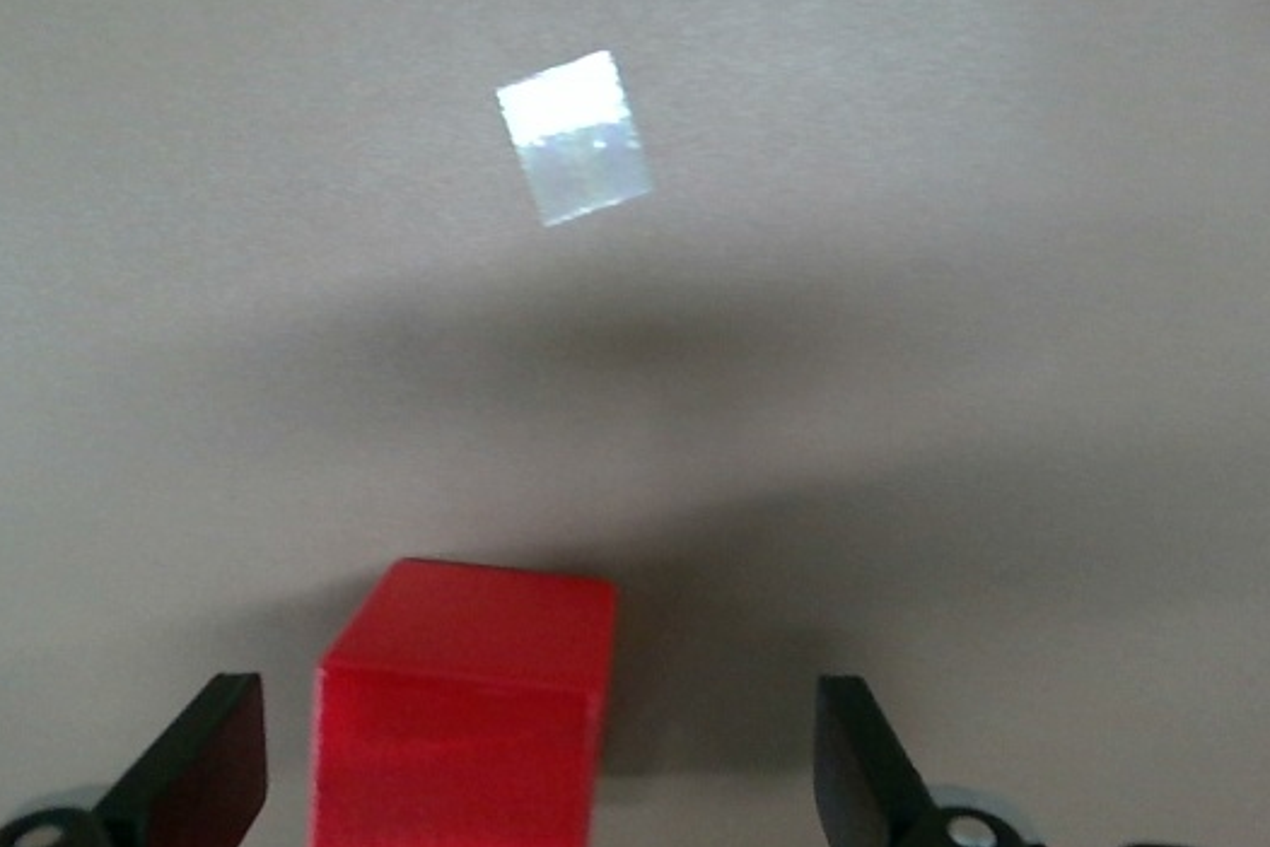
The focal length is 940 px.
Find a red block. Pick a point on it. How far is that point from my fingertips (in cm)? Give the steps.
Where the fingertips would meet: pixel (542, 697), depth ≈ 16.4 cm
Red block: pixel (462, 684), depth ≈ 16.0 cm
Forward = object depth − fingertip depth = 16.0 − 16.4 = -0.4 cm
Right of the fingertips ≈ -1.4 cm
Down from the fingertips ≈ -0.4 cm
Straight-line distance = √(forward² + right² + down²) = √((-0.4)² + (-1.4)² + (-0.4)²) = 1.5 cm
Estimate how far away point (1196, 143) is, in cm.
18.5
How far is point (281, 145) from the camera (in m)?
0.192
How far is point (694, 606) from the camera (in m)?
0.203
